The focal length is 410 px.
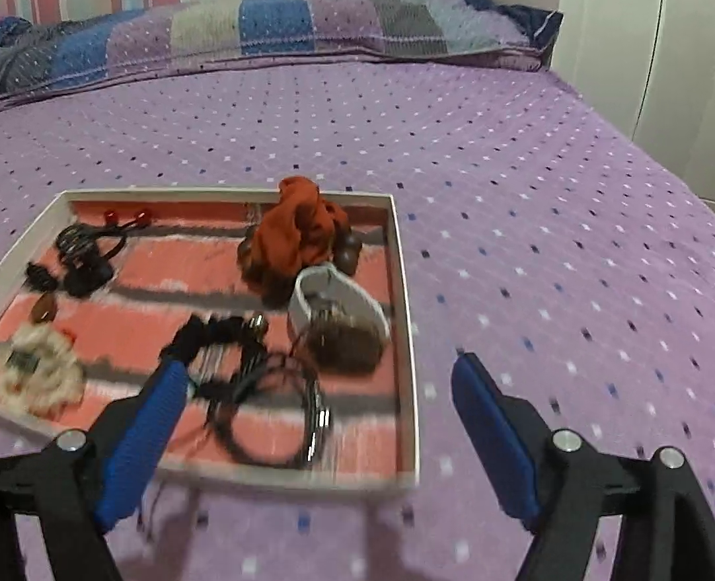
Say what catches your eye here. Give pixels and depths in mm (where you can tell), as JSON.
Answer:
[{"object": "white-rimmed tray", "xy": [404, 329], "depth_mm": 243}, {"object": "white bangle", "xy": [339, 299]}, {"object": "white wardrobe", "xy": [680, 10]}, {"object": "orange scrunchie", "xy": [297, 230], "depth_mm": 258}, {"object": "bracelet", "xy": [263, 382]}]

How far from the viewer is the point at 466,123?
565 millimetres

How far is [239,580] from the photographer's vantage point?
155mm

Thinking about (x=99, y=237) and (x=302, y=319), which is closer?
(x=302, y=319)

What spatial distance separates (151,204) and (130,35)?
69.8 centimetres

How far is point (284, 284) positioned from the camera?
28.6cm

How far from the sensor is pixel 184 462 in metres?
0.17

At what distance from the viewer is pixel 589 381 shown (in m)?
0.24

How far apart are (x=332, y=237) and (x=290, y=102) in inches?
16.91

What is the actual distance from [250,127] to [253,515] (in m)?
0.48

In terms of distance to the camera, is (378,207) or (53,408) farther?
(378,207)

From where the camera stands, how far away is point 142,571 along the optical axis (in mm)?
148

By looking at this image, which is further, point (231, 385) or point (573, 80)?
point (573, 80)

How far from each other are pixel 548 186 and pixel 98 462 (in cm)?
48.3

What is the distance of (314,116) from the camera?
0.56 m

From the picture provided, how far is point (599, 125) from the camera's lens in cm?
64.2

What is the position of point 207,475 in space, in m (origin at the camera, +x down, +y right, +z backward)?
(0.089, -0.067, -0.168)

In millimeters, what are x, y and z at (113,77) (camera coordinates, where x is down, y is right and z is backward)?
(-474, -545, -704)
